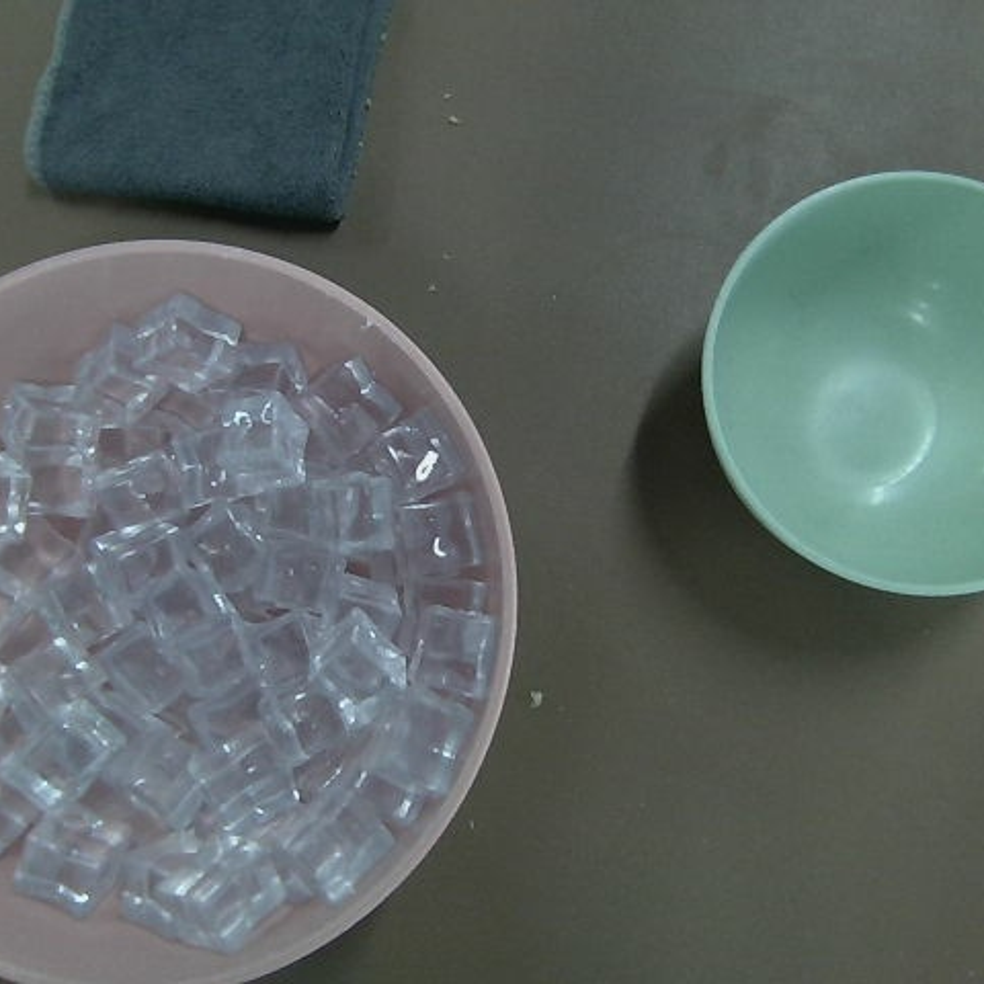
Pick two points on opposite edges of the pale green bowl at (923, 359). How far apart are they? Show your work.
Real size ≈ 13.4 cm
Edge pixels: (922, 173), (922, 593)
Size in pixels = 593 − 173 = 420 px
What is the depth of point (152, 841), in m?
0.27
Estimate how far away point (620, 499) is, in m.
0.35
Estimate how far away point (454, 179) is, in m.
0.37
